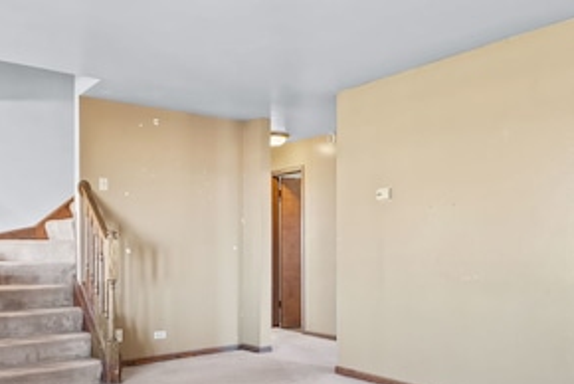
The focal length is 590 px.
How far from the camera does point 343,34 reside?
412cm

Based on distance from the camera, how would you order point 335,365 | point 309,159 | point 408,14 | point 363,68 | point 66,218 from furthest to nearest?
point 309,159
point 66,218
point 335,365
point 363,68
point 408,14

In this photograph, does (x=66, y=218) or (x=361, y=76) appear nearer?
(x=361, y=76)

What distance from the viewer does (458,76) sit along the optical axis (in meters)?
4.44

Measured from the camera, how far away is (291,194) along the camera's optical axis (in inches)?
346

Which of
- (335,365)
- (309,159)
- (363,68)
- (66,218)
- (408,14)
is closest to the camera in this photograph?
(408,14)

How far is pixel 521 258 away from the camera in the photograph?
3.84 m

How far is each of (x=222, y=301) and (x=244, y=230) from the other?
0.84 meters

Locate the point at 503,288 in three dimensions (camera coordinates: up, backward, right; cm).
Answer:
(-67, -394, 152)

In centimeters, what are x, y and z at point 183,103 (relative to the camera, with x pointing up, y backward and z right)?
(85, -628, -99)

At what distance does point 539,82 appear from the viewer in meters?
3.84

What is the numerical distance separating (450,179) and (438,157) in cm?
22

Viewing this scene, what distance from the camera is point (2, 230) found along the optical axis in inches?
265

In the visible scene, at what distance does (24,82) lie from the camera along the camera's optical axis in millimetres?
6228

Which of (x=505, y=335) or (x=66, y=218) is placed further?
(x=66, y=218)

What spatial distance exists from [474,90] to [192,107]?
10.3 ft

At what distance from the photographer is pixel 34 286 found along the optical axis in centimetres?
567

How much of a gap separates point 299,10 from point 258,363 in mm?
3570

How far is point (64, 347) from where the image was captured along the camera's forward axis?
5215mm

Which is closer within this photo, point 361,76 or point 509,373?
point 509,373

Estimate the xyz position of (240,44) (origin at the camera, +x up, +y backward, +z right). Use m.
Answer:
(1.02, -4.40, -0.29)

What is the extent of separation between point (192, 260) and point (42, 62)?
8.17ft

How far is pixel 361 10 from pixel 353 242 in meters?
2.26
